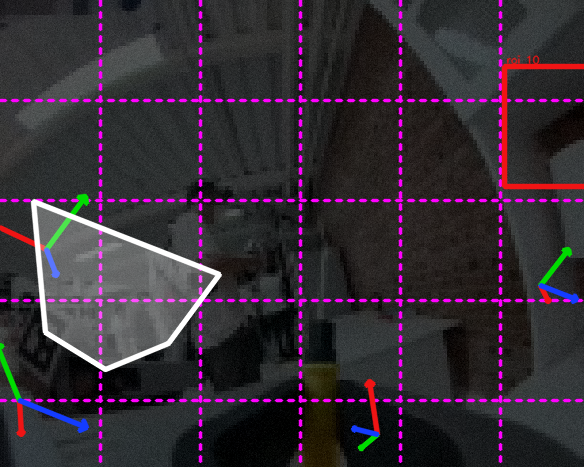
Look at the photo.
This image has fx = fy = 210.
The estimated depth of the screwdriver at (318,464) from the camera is 0.069 metres.
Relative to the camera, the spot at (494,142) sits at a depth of 0.314 metres.
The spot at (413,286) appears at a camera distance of 1.086 metres.
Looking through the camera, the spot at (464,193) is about 0.665 metres away.
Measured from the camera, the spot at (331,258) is 2.336 metres away.
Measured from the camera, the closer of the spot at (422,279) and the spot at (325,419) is the spot at (325,419).
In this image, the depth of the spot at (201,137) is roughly 2.353 metres.
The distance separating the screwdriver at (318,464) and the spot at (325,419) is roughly 0.027 metres.
